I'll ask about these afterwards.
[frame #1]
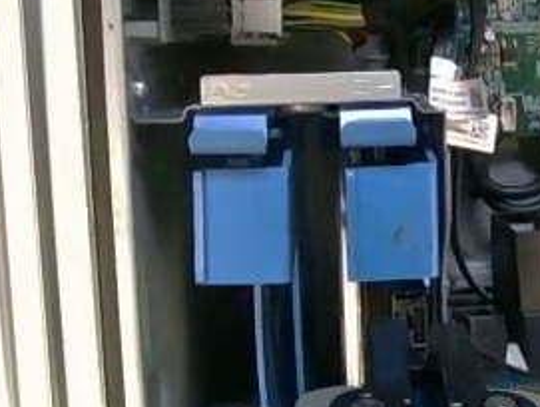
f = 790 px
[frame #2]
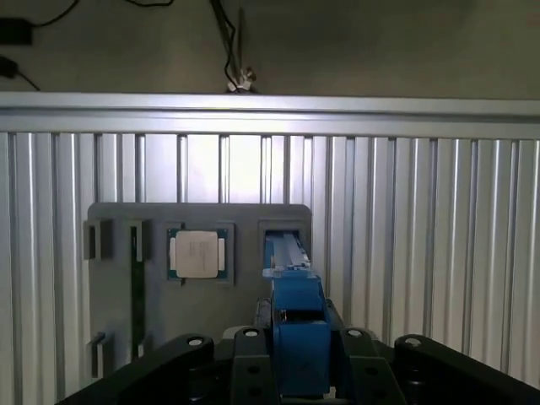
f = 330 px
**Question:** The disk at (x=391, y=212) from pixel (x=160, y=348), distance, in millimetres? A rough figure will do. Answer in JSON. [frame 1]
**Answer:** {"answer_mm": 63}

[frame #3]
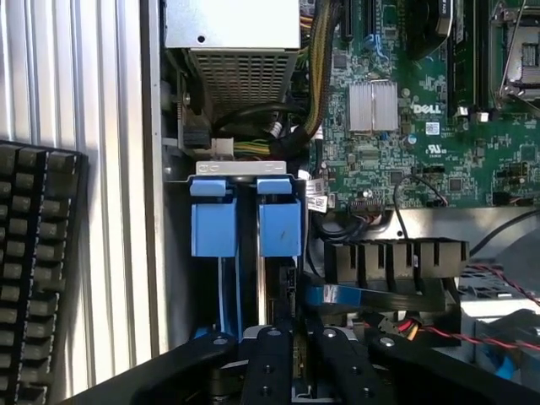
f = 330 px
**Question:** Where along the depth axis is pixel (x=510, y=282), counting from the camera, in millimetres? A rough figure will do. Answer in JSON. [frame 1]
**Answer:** {"answer_mm": 251}

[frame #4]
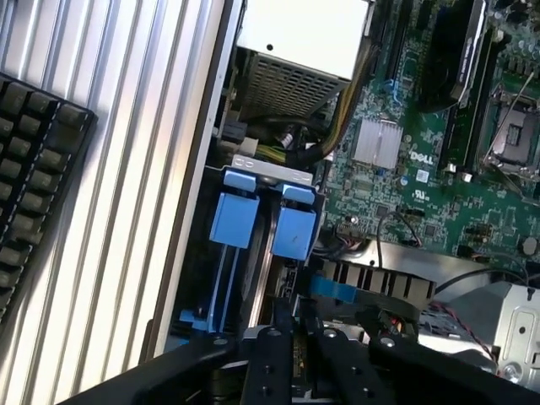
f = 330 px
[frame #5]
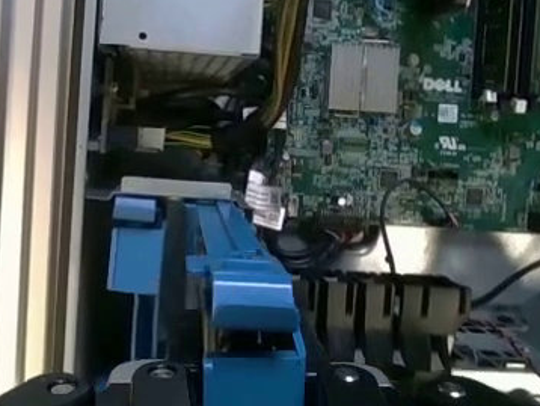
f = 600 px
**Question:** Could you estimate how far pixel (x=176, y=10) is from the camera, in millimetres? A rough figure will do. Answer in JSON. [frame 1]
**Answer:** {"answer_mm": 186}

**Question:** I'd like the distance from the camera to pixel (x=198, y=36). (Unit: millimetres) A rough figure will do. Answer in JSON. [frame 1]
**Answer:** {"answer_mm": 208}

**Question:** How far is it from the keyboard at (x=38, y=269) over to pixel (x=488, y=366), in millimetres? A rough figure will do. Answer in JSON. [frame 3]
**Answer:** {"answer_mm": 347}

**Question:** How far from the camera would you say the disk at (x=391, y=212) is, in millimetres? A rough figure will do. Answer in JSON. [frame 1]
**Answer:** {"answer_mm": 178}

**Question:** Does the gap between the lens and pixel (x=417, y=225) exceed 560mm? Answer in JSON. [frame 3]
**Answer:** {"answer": false}

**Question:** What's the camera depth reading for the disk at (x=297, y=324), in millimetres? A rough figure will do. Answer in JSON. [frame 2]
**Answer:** {"answer_mm": 112}

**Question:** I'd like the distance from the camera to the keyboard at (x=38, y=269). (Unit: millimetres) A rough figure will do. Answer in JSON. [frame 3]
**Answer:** {"answer_mm": 281}

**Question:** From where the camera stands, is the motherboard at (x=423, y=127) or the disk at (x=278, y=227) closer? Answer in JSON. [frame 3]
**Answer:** {"answer": "disk"}

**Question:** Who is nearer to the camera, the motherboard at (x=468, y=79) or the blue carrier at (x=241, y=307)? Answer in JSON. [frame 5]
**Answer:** {"answer": "blue carrier"}

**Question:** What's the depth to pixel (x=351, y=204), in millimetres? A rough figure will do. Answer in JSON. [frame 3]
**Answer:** {"answer_mm": 304}

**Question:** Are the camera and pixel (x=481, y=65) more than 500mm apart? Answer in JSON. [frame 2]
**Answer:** {"answer": true}

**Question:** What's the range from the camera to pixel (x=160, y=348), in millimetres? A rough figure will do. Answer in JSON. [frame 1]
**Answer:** {"answer_mm": 193}

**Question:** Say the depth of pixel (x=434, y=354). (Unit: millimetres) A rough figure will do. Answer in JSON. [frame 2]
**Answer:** {"answer_mm": 93}

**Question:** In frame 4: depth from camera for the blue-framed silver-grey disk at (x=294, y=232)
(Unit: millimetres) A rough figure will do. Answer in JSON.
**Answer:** {"answer_mm": 182}

